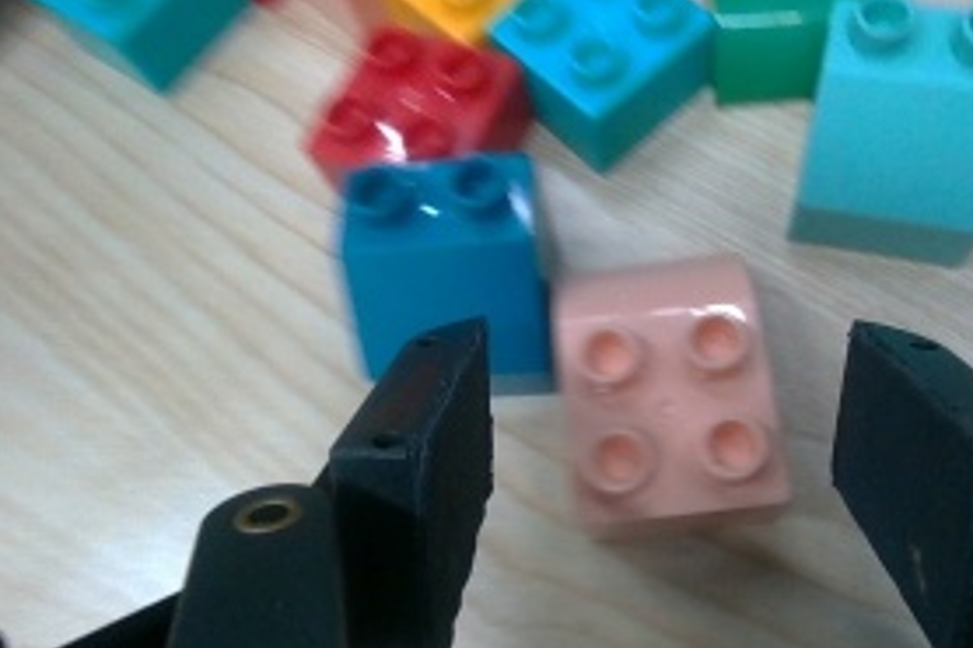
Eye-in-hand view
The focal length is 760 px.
Hooking the pink brick @ (659, 348) and towing it rightward across the picture would take it which way, toward the centre or away from the centre?
1. toward the centre
2. away from the centre
Answer:
2
Which direction, left or right, would you tug the pink brick @ (659, 348) to get it nearer the middle of the image?
1. right
2. left
Answer:
2
